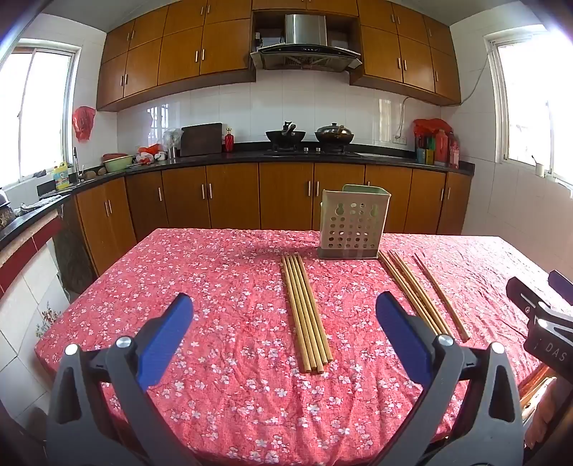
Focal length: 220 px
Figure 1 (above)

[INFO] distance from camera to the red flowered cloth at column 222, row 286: 0.36 m
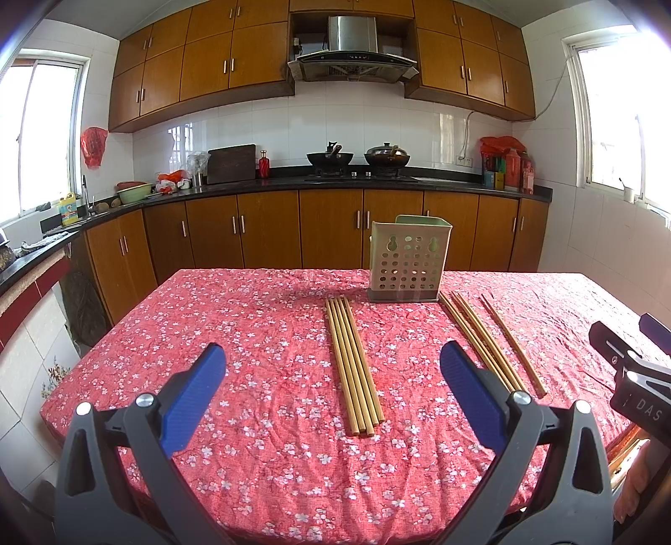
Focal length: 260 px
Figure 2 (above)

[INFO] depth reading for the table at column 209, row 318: 0.40 m
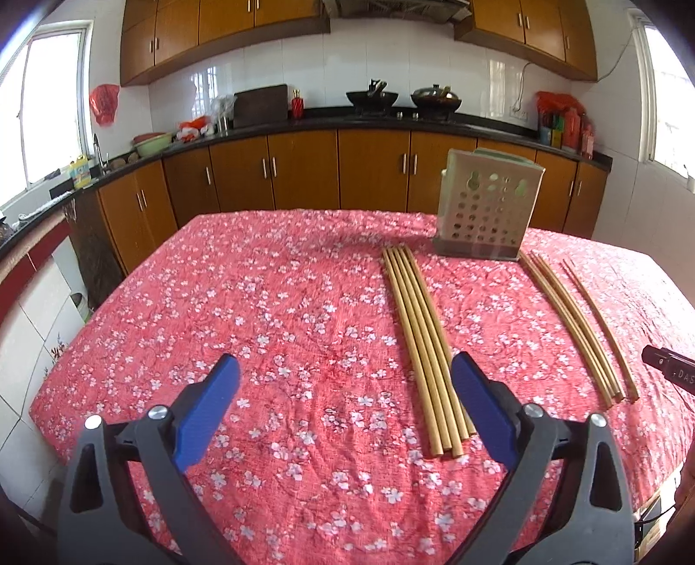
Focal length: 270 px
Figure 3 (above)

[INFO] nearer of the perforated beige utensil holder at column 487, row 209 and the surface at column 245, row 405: the surface at column 245, row 405
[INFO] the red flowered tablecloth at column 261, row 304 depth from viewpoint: 0.27 m
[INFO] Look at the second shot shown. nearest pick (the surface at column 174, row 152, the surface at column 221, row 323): the surface at column 221, row 323
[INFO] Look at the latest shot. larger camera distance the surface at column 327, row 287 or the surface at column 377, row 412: the surface at column 327, row 287
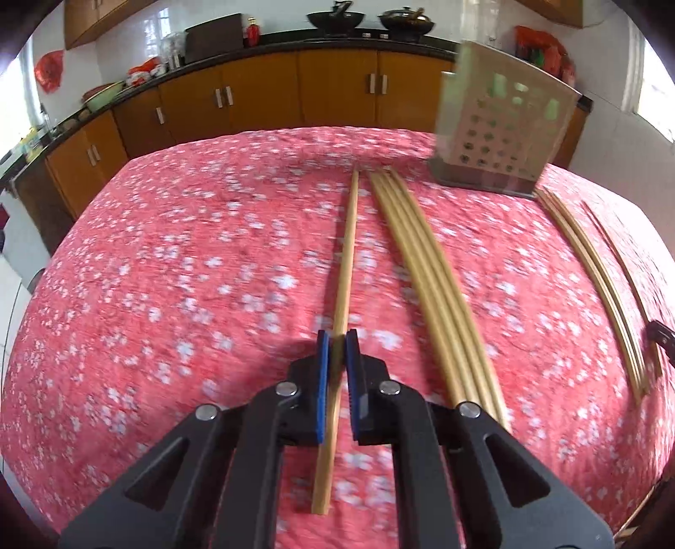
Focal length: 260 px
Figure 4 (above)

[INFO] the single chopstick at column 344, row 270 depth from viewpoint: 0.16 m
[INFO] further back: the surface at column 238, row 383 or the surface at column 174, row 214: the surface at column 174, row 214
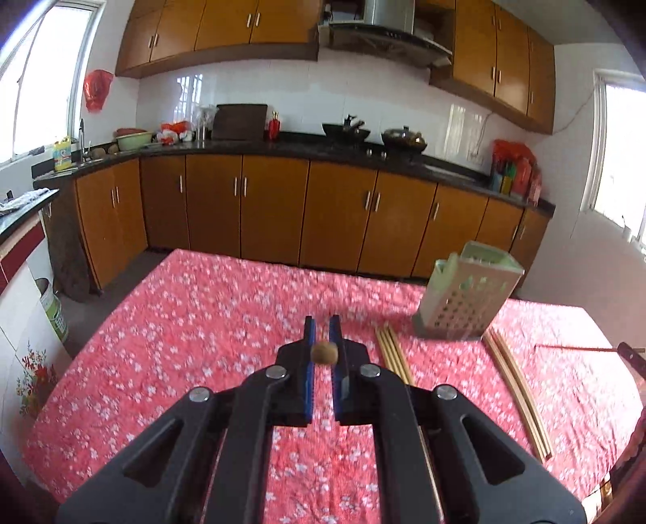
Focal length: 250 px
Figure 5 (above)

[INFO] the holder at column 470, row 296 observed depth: 0.30 m
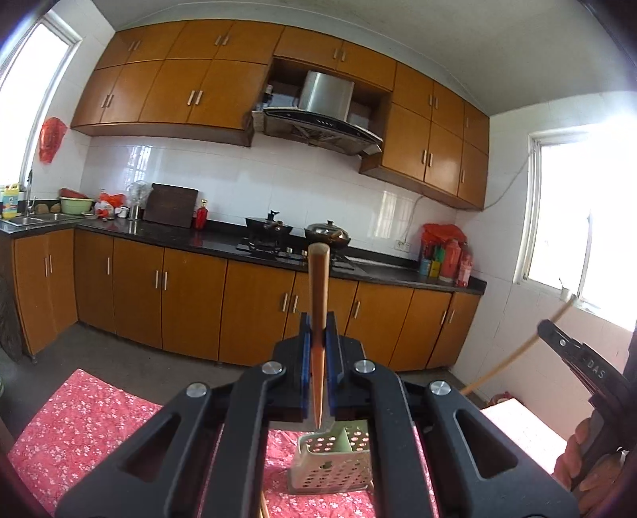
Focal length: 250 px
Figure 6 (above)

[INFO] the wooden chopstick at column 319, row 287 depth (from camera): 0.10 m
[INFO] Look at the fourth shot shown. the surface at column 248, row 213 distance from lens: 0.20 m
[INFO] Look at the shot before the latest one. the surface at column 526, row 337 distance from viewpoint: 0.36 m
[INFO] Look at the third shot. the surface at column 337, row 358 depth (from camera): 0.22 m
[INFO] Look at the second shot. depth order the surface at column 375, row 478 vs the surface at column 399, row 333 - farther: the surface at column 399, row 333
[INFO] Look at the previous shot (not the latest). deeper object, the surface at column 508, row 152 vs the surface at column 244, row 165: the surface at column 508, row 152
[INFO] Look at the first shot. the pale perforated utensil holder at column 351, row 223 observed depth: 0.42 m
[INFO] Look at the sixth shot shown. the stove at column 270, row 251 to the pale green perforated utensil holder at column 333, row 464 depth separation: 1.24 m
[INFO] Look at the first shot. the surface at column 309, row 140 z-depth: 1.93 m
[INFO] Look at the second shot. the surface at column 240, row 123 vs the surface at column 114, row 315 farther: the surface at column 240, row 123
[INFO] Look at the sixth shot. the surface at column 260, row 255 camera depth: 1.36 m
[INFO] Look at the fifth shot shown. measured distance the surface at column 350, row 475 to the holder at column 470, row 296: 0.27 m
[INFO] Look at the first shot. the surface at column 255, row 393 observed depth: 0.19 m
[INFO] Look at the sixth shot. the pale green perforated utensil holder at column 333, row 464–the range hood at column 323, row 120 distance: 1.57 m
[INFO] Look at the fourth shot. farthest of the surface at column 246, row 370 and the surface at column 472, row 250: the surface at column 472, row 250
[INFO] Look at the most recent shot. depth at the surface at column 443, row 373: 1.81 m
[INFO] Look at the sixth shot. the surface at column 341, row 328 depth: 1.49 m
